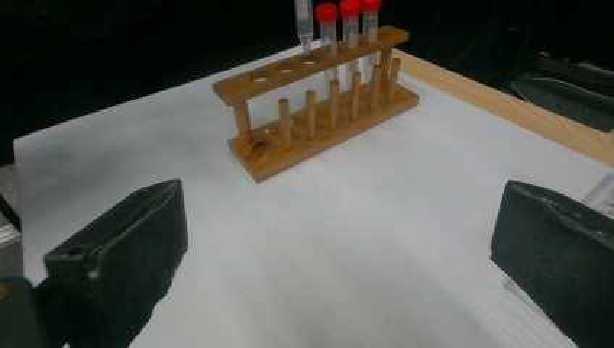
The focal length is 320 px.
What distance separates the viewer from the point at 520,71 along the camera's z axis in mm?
1607

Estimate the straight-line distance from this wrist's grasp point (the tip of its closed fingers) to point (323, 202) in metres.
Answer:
0.190

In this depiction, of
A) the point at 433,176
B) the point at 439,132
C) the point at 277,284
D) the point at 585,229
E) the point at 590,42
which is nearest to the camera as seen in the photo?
the point at 585,229

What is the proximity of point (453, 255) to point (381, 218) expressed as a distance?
0.066 meters

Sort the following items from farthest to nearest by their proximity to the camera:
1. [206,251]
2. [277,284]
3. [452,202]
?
[452,202] > [206,251] > [277,284]

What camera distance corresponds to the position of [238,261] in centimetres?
25.8

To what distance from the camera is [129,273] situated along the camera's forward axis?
0.208ft

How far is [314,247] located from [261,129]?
15.9 cm

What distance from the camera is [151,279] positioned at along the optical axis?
0.233 feet

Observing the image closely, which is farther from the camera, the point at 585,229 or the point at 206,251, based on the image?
the point at 206,251

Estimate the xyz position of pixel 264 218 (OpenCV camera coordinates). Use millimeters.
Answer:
(-39, 41, 290)

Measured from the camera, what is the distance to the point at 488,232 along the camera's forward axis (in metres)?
0.268

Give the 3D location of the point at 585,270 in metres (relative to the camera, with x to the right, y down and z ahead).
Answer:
(0.056, 0.020, 0.063)

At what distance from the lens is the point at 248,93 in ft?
0.959

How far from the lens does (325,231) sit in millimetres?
277

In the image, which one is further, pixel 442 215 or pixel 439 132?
pixel 439 132

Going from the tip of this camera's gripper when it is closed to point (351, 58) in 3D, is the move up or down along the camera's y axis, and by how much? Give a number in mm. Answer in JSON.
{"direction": "up", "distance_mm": 132}

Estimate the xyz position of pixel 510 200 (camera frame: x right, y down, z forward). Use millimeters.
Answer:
(52, 7, 80)

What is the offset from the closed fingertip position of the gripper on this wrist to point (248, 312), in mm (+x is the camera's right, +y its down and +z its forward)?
(-51, 94, 115)

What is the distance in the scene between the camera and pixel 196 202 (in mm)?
307

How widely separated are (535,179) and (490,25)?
1.291 metres

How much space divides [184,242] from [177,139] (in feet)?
1.071

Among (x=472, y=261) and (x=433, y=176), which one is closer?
(x=472, y=261)

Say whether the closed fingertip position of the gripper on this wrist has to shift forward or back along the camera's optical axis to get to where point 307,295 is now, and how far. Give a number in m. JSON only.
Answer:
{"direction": "forward", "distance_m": 0.123}

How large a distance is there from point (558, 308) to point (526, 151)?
0.332 metres

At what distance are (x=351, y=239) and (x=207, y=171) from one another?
17.0 centimetres

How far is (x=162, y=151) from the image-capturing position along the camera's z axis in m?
0.366
